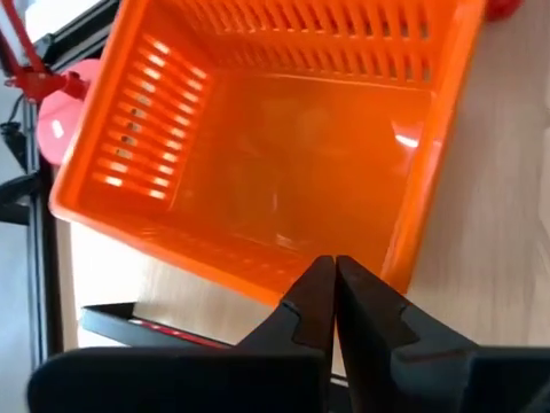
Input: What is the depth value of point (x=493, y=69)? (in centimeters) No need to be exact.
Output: 29
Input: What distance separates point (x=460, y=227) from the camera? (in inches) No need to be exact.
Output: 11
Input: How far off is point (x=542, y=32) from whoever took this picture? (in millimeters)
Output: 278
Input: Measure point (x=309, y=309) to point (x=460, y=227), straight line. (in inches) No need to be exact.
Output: 10
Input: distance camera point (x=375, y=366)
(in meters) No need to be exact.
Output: 0.06
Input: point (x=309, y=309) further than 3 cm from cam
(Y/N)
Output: Y
